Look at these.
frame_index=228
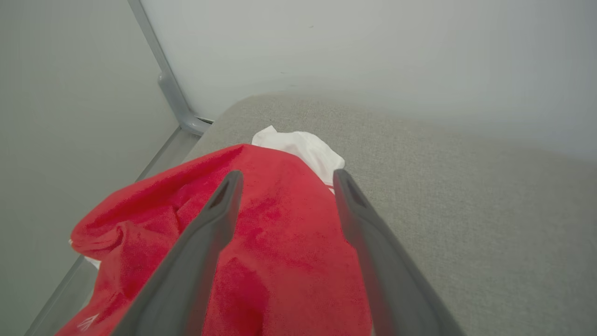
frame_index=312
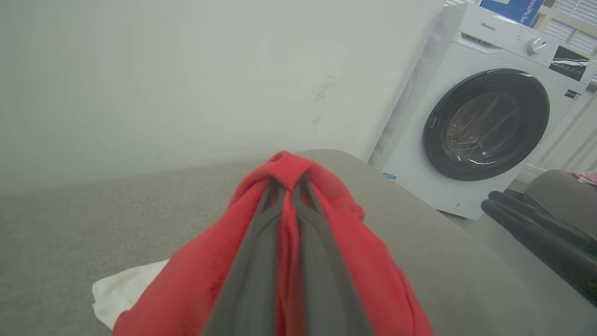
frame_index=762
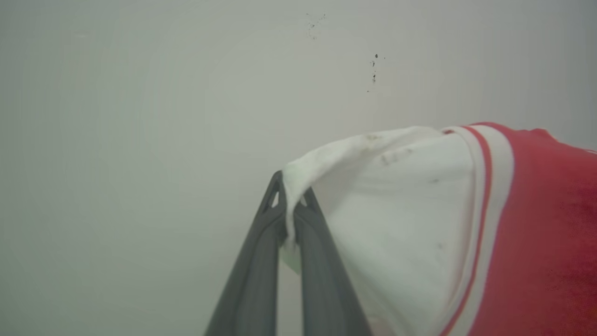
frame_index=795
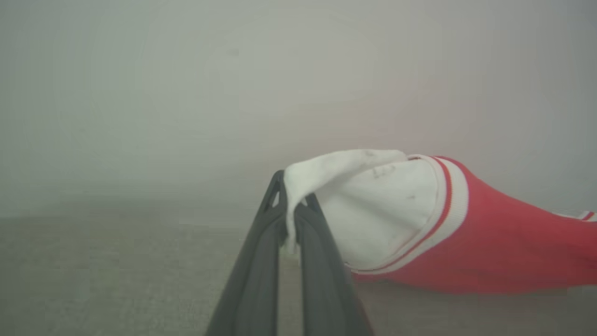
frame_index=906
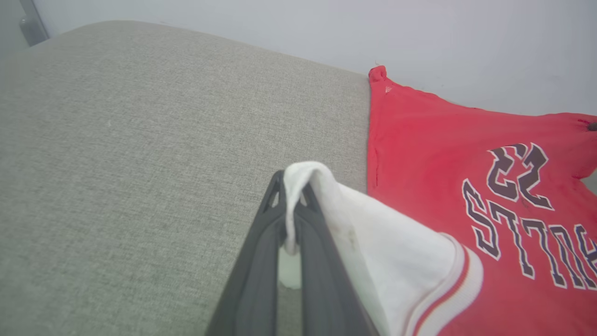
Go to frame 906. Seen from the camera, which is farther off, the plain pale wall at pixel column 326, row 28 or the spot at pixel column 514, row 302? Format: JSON {"value": "plain pale wall at pixel column 326, row 28"}
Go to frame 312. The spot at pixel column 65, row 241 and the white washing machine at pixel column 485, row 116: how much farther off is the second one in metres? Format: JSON {"value_m": 0.979}
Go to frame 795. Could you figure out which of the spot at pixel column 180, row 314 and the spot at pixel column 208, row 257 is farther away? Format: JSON {"value": "spot at pixel column 208, row 257"}
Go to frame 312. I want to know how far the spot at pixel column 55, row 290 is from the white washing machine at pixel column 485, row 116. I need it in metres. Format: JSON {"value_m": 1.635}
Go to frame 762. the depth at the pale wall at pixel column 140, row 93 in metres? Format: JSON {"value_m": 0.315}
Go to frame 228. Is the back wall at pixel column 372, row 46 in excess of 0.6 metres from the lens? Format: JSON {"value": false}
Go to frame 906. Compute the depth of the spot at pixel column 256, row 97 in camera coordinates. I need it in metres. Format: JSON {"value_m": 0.249}
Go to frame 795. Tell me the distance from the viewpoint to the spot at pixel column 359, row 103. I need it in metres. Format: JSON {"value_m": 0.291}
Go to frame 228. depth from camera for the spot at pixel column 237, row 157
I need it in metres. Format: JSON {"value_m": 0.245}
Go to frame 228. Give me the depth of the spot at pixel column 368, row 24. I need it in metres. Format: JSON {"value_m": 0.381}
